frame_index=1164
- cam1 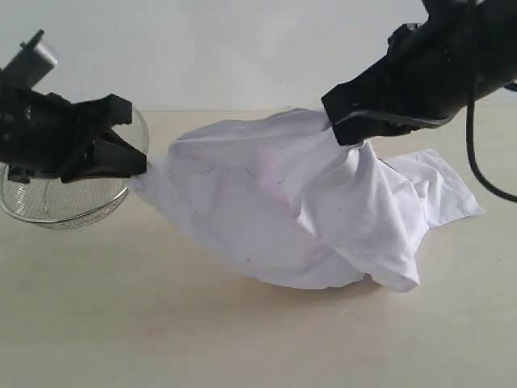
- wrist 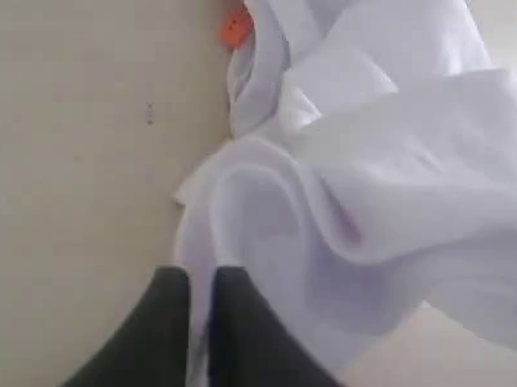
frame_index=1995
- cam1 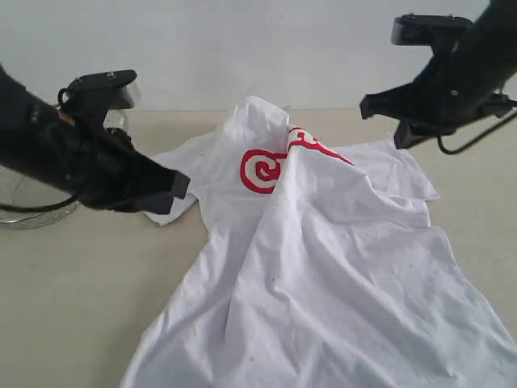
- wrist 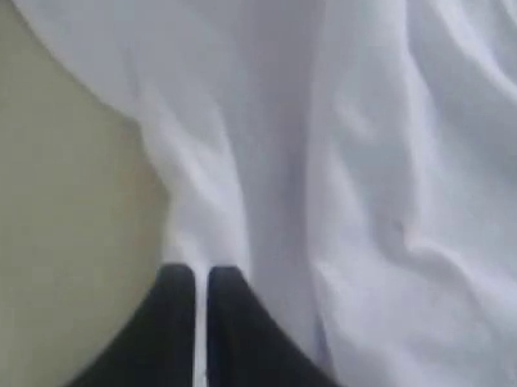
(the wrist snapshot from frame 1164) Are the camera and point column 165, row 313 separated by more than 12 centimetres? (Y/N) N
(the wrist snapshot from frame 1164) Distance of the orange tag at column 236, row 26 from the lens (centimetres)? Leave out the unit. 38.7
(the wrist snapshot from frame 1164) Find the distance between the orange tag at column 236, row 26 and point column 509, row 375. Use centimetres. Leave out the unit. 34.1
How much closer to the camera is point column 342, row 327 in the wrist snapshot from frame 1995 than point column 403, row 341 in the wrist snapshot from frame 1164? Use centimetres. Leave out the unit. 17.0
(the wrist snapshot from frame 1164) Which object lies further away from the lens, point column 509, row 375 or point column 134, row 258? point column 509, row 375
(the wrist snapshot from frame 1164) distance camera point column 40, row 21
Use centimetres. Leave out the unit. 30.5
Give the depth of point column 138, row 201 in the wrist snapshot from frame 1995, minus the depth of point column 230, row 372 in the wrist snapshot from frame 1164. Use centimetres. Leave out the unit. 16.8
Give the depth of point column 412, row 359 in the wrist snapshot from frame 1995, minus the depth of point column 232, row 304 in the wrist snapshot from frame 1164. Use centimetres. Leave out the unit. 18.1
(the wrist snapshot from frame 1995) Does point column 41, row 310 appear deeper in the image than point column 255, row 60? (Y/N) N
